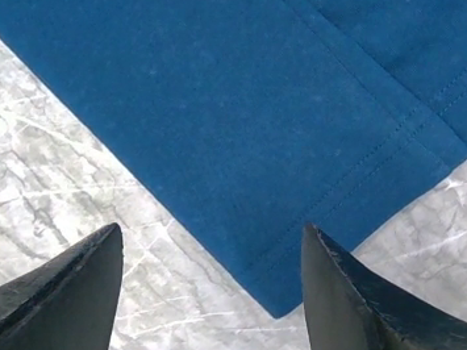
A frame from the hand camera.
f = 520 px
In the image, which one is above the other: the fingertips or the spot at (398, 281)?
The fingertips.
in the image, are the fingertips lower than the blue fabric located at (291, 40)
Yes.
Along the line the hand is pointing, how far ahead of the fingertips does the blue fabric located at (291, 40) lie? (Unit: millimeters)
81 mm.
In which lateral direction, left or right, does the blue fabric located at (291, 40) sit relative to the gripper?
Right.
